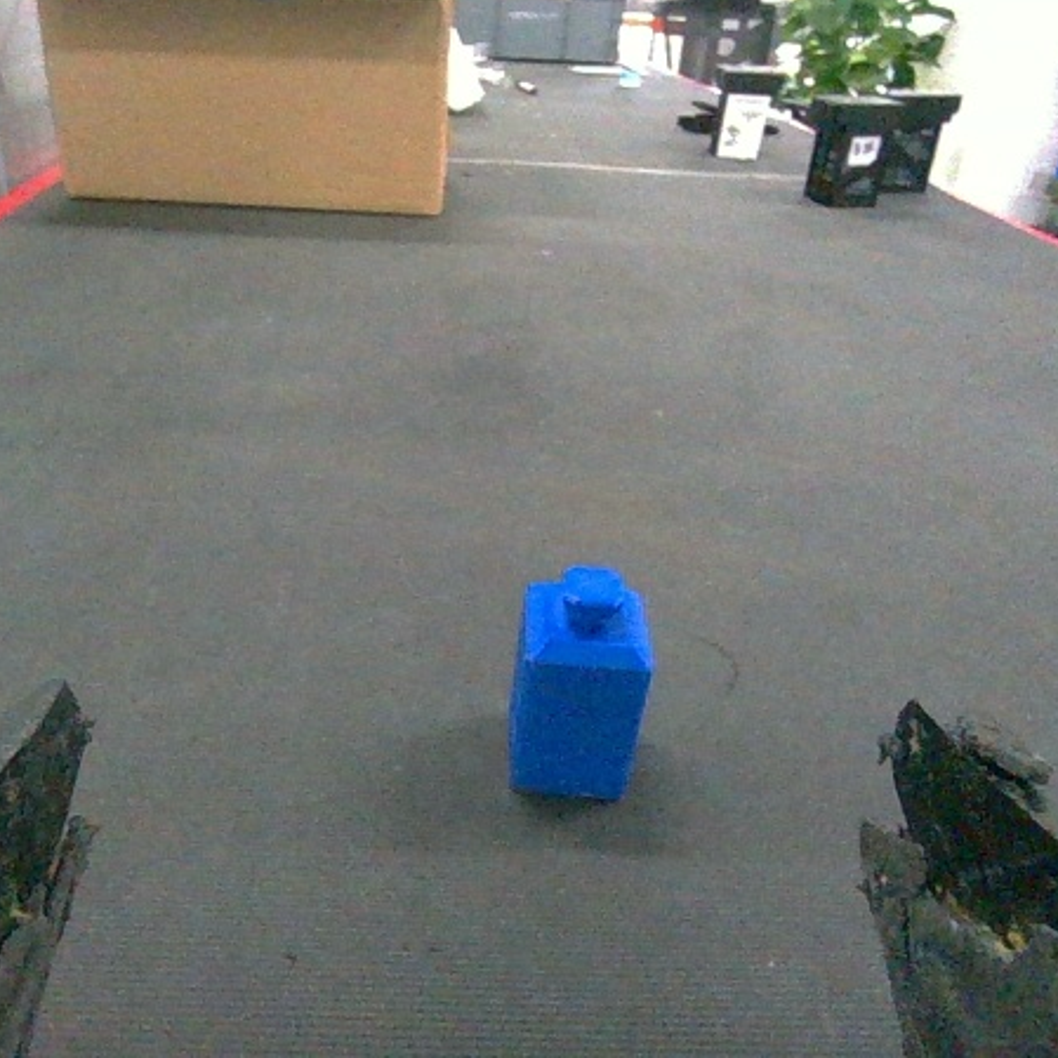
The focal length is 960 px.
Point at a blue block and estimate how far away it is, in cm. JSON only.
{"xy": [585, 668], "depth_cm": 33.4}
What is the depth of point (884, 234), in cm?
116.7
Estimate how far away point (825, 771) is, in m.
0.387
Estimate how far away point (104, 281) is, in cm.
89.8
